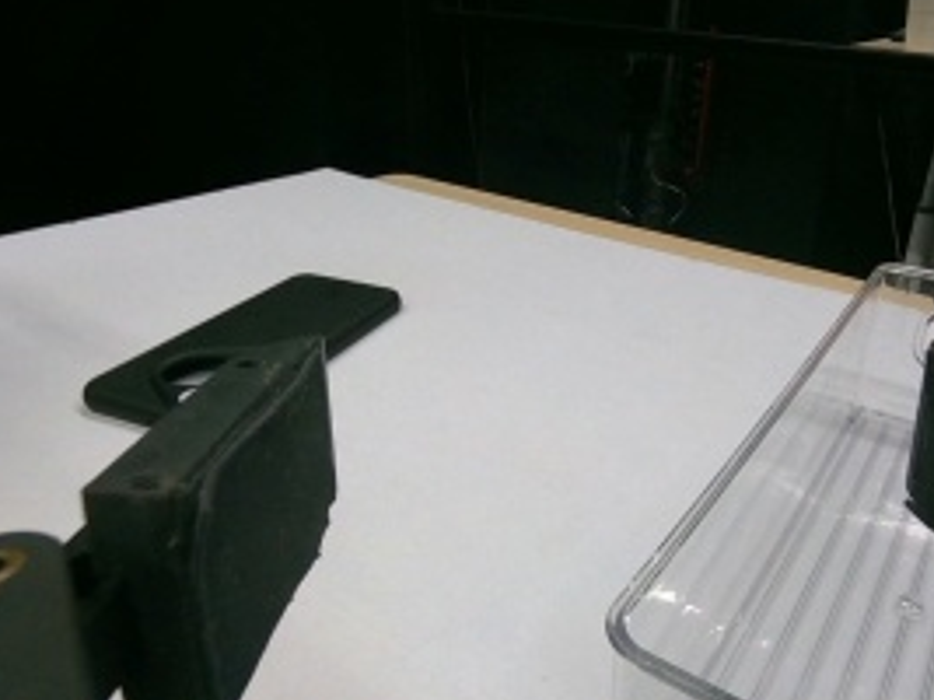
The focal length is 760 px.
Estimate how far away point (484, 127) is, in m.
1.82
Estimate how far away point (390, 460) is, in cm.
31.6
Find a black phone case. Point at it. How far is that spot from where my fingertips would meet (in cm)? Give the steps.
Where the fingertips would meet: pixel (615, 375), depth ~ 11.2 cm
Black phone case: pixel (313, 306), depth ~ 43.1 cm
Forward = object depth - fingertip depth = 43.1 - 11.2 = 31.9 cm
Right of the fingertips ~ -14.6 cm
Down from the fingertips ~ -2.0 cm
Total distance = sqrt(forward**2 + right**2 + down**2) = sqrt(31.9**2 + (-14.6)**2 + (-2.0)**2) = 35.1 cm
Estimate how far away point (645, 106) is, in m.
2.01
